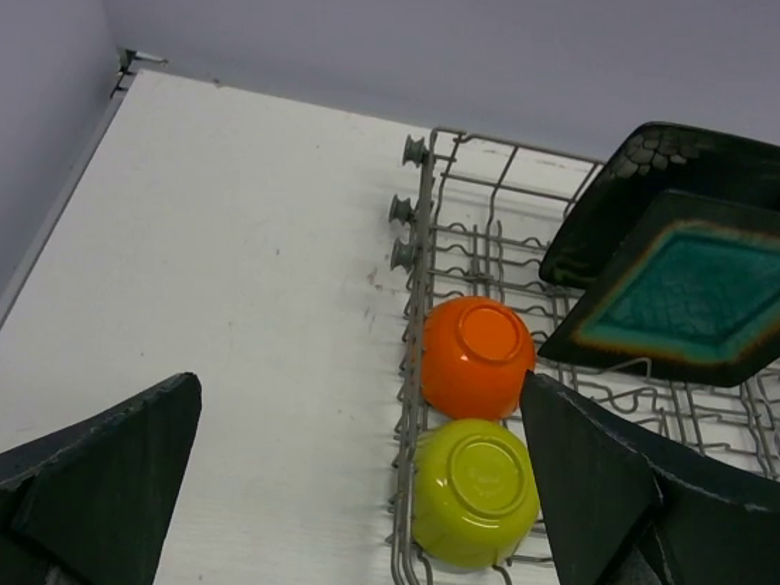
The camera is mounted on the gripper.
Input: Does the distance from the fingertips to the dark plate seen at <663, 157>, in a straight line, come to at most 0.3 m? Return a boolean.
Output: false
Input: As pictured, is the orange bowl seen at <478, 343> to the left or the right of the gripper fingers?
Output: right
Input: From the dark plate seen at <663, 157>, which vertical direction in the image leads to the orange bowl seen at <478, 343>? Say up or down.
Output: down
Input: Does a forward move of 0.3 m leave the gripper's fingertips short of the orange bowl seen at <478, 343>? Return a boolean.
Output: false
